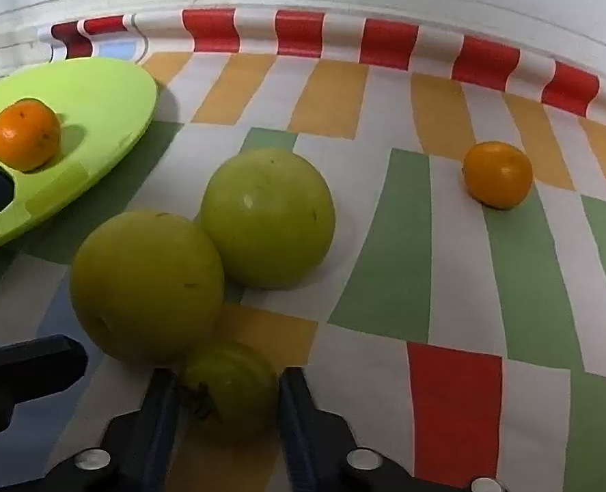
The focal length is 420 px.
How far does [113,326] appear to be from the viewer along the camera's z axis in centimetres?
10.7

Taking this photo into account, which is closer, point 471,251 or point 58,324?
point 58,324

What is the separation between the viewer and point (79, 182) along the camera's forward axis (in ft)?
0.55

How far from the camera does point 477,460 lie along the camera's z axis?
0.11 meters

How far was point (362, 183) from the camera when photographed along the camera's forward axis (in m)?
0.20

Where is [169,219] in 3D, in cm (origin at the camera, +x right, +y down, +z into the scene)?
(-3.9, -0.8, 11.9)

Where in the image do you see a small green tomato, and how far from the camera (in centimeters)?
(231, 389), 10.5 centimeters

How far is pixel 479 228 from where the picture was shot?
0.18 meters

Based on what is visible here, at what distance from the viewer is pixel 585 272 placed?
0.549 ft

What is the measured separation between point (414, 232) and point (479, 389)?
0.07 m

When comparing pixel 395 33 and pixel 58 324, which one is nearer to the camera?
pixel 58 324

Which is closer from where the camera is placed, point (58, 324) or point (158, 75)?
point (58, 324)

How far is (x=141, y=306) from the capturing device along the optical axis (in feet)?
0.34

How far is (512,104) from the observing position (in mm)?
269

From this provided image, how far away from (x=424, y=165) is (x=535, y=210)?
2.51 inches

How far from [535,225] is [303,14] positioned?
0.21 m

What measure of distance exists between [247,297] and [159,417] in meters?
0.07

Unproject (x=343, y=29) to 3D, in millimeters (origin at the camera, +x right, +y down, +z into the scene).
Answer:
(35, -154, 274)
